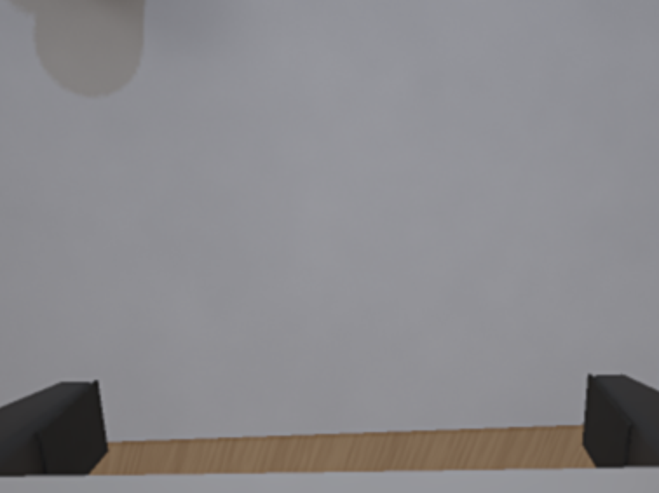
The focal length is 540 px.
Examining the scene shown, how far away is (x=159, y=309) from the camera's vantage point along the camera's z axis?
0.629ft

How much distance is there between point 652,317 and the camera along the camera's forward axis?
0.18 metres

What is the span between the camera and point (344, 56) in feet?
0.56

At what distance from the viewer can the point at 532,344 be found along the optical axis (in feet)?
0.60

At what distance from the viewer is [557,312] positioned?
17.9cm

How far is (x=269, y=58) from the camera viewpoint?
17.3 cm

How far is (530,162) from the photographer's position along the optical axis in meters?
0.17
